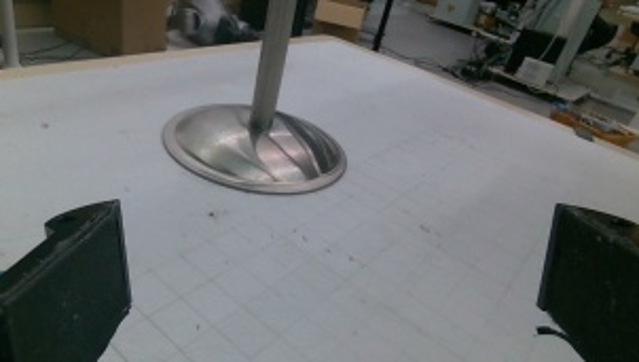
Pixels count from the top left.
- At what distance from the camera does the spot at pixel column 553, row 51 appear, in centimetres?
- 330.8 centimetres.
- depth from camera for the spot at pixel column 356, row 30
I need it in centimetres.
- 268.6 centimetres.
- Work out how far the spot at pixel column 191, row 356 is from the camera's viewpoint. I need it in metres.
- 0.192 metres.
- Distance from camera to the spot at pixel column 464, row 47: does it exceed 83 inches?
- Yes.
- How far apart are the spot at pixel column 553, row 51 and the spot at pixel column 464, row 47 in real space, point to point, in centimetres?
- 75.8 centimetres.
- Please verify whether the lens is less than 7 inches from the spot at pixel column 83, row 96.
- No.
